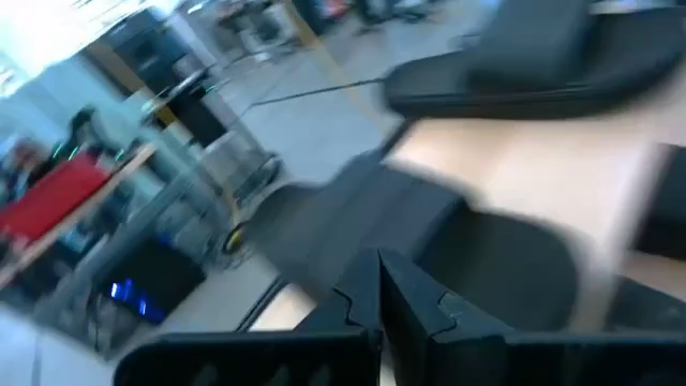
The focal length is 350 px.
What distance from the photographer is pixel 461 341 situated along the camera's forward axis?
49 mm

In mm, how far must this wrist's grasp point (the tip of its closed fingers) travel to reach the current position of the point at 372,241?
87

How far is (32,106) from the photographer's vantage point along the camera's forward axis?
2.073 m

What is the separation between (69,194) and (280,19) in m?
3.113

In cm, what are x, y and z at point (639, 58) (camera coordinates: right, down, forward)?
(18.5, -8.7, 21.6)

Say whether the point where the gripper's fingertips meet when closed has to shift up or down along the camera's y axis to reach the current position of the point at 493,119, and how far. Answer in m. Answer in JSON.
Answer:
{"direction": "up", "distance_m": 0.087}

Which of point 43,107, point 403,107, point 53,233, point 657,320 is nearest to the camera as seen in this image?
point 657,320

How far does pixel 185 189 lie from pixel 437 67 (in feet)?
6.859

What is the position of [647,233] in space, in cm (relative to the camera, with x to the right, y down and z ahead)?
(24.8, 3.0, 28.2)

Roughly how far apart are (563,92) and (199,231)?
2.236 meters

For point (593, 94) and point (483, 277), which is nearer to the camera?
point (483, 277)

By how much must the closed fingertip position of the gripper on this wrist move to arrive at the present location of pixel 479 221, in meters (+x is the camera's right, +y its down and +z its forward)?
(0.067, -0.005, 0.089)

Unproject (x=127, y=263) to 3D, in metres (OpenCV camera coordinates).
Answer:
(-1.114, 0.337, 1.753)

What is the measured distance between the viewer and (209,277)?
1925 millimetres

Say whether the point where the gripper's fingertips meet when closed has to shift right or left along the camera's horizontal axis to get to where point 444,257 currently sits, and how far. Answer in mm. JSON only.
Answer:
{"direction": "right", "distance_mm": 43}

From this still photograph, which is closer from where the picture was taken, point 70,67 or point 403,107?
point 403,107

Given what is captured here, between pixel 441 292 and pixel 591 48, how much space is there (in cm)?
26.7

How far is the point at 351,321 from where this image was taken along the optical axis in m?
0.061

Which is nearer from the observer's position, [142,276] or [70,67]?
[142,276]

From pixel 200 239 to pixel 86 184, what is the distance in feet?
2.302

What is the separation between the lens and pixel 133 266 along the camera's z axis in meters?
1.772

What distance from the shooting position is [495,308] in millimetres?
165

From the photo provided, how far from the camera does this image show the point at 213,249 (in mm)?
2094

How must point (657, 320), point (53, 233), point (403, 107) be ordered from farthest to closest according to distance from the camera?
point (53, 233), point (403, 107), point (657, 320)

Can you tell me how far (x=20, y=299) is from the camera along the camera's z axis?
1.683m

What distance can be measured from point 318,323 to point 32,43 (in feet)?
10.593

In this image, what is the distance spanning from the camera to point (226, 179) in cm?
235.3
